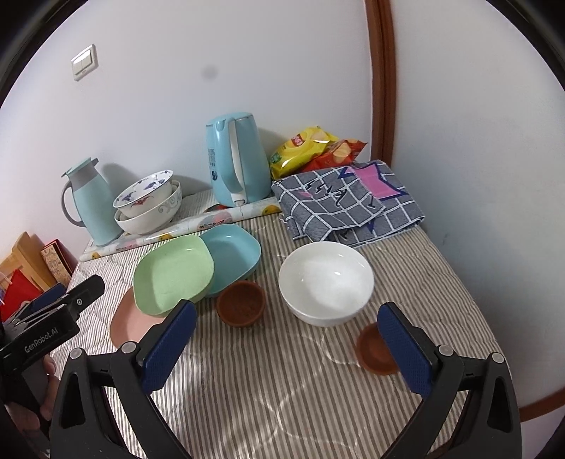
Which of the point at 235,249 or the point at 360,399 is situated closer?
the point at 360,399

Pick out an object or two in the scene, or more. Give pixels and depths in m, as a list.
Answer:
- brown bowl (240, 303): 0.308 m
- white bowl (326, 282): 0.307 m
- folded checked cloth (348, 201): 0.410 m

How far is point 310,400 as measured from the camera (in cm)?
20.8

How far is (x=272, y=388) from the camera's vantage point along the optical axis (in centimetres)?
22.2

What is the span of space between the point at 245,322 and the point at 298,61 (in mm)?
596

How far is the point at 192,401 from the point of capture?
0.208 metres

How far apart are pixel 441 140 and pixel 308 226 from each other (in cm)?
38.9

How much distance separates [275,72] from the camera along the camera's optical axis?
43.2 centimetres

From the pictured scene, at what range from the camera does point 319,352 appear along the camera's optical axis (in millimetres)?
253

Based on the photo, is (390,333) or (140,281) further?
(140,281)

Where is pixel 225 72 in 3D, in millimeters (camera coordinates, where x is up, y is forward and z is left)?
(418, 406, 152)

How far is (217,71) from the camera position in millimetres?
399

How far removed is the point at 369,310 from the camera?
11.23 inches

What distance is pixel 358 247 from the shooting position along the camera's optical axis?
1.230ft

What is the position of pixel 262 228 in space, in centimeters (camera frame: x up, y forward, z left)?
(2.3, 43.7, 4.9)

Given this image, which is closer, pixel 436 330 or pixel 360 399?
pixel 360 399

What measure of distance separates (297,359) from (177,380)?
17.2 centimetres

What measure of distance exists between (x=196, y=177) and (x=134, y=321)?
16.80 inches
